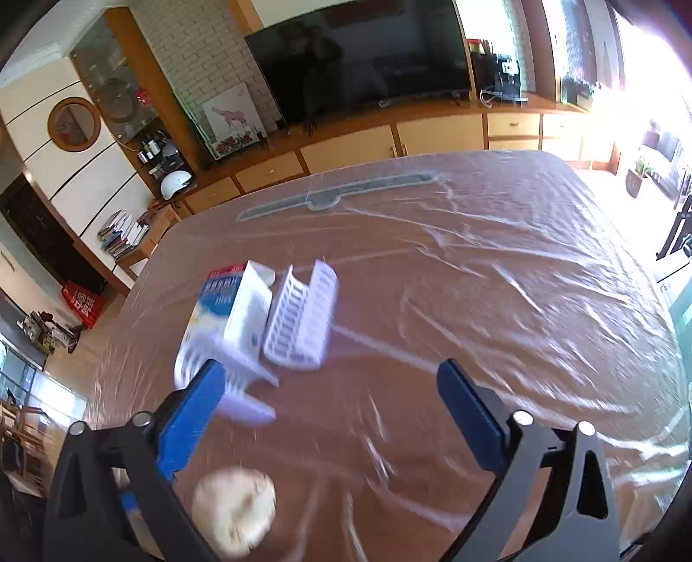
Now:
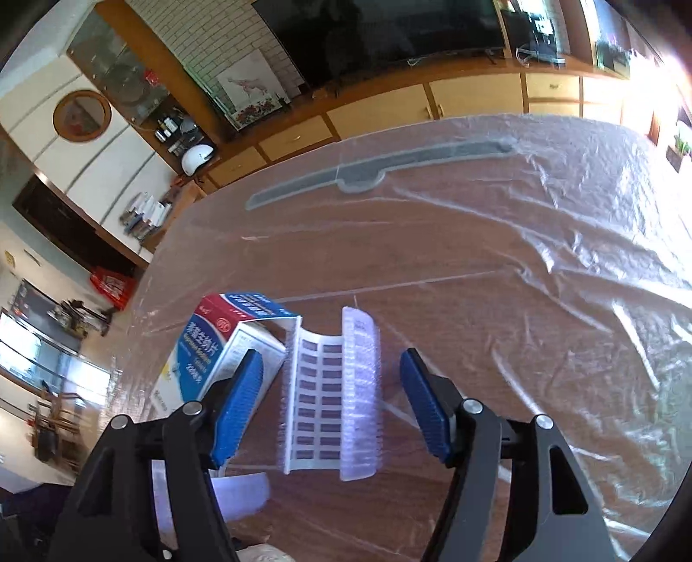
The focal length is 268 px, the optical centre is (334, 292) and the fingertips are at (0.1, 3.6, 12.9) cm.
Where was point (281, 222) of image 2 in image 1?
[264, 230]
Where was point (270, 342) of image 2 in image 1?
[263, 290]
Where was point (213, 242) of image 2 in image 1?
[204, 246]
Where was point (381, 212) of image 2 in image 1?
[335, 221]
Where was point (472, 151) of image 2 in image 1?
[401, 181]
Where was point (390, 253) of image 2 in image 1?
[336, 244]
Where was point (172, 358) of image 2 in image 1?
[198, 306]
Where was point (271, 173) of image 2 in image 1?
[252, 197]
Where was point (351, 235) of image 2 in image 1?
[310, 237]
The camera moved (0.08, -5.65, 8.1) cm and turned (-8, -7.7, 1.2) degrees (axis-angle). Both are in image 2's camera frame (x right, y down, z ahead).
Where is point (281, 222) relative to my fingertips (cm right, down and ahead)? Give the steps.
Match in image 1: (264, 230)
Lens distortion: small
Corrected for the turn = (264, 230) rotated by (8, 7.7, -1.2) degrees = (298, 192)
Disparity in y = 192 - 222 = -30 px
Pixels from centre = 192 - 292 = -100 px
Depth = (focal length * move down - pixels from centre * move ahead) / disparity = (268 * (-5.65) - (-100) * 8.1) / (-30) = (-1514.2 - (-810)) / (-30) = -704.2 / (-30) = 23.5 cm
Right of the camera ~ -4.8 cm
Down from the camera ~ -6.4 cm
From the fingertips = (right, down, depth) - fingertips = (-4.8, -6.4, 23.5) - (0.1, 3.6, 12.9) = (-4.9, -10.0, 10.6) cm
Is that point where the fingertips would close? no
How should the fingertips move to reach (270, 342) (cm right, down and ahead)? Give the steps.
Match in image 1: (263, 290)
Lens distortion: small
Corrected for the turn = (263, 290) rotated by (8, 7.7, -1.2) degrees = (300, 254)
Disparity in y = 254 - 342 = -88 px
Pixels from centre = 254 - 292 = -38 px
Depth = (focal length * move down - pixels from centre * move ahead) / disparity = (268 * (-5.65) - (-38) * 8.1) / (-88) = (-1514.2 - (-307.8)) / (-88) = -1206.4 / (-88) = 13.7 cm
Right of the camera ~ -3.4 cm
Down from the camera ~ 2.6 cm
From the fingertips = (right, down, depth) - fingertips = (-3.4, 2.6, 13.7) - (0.1, 3.6, 12.9) = (-3.5, -1.0, 0.8) cm
Is that point where the fingertips would close? maybe
